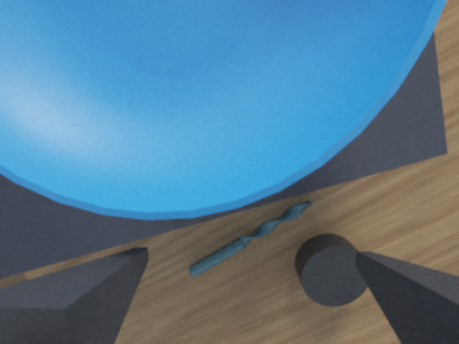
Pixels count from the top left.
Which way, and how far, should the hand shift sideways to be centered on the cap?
Probably 4.2 centimeters to the right.

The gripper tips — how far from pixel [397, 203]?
Around 8.8 centimeters to pixel [397, 203].

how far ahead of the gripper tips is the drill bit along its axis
About 1.7 centimeters along the axis.

